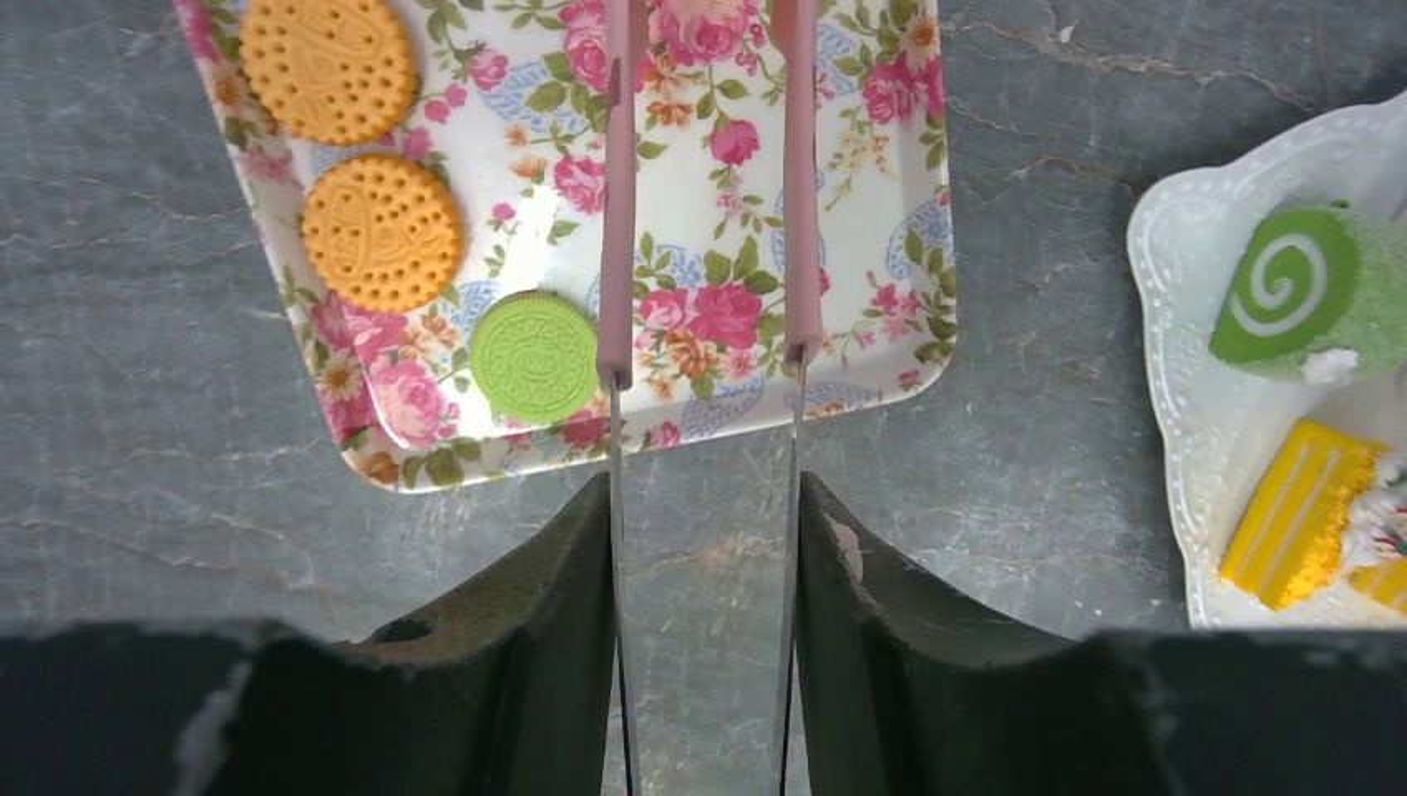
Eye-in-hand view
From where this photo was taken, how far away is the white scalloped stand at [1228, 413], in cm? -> 27.8
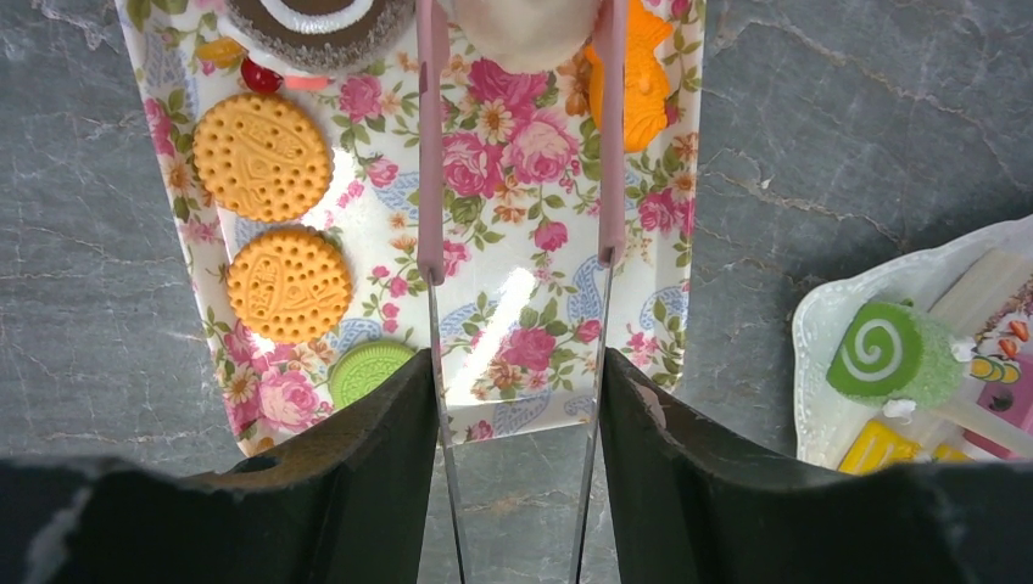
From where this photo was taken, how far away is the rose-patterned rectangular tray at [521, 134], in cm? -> 22.6
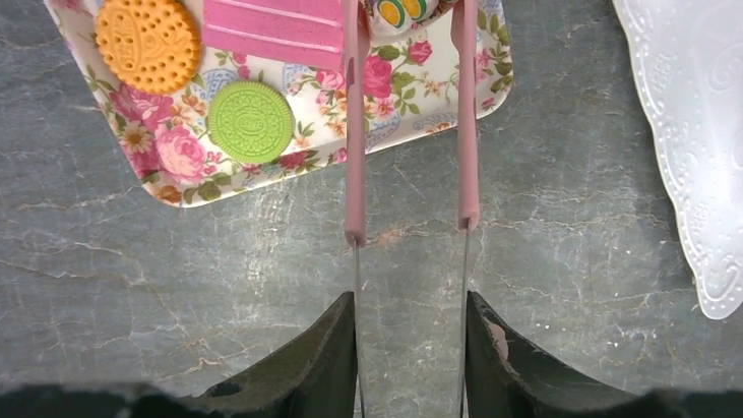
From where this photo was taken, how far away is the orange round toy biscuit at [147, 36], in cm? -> 21.4
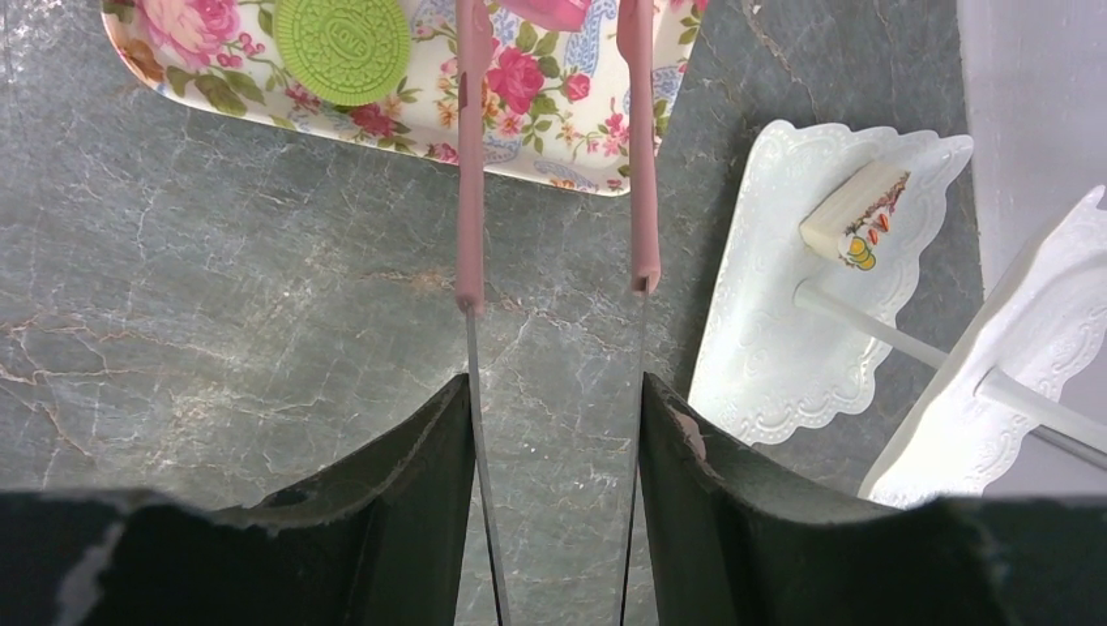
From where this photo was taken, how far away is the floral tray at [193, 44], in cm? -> 17.7
